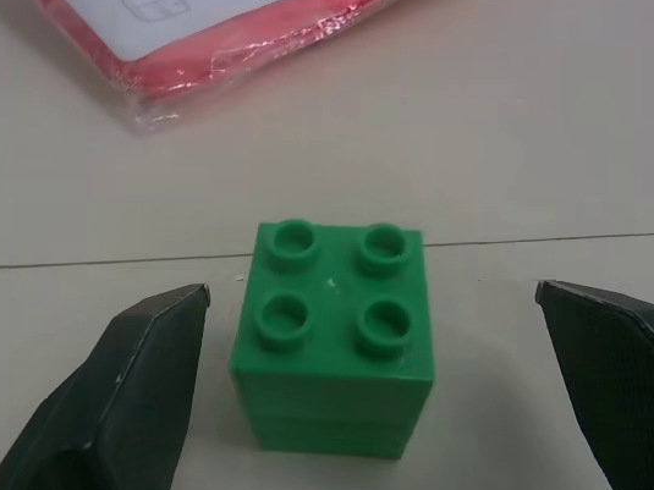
- Is point (143, 133) farther from the camera than the green cube @ (338, 336)?
- yep
- How distant is the green cube @ (338, 336) from point (451, 449) in cm?
- approximately 3.9 centimeters
- What's the camera depth reading for point (331, 367) in cm?
- approximately 7.5 centimeters
- Which of point (422, 378) and point (451, 449) is at the front, depth-wise?
- point (422, 378)
- So how far is point (331, 367) from point (636, 402) in cm?
- approximately 4.4 centimeters
- Give an estimate of the distance between point (284, 15) and point (367, 392). Measure in cm.
- approximately 15.2 centimeters
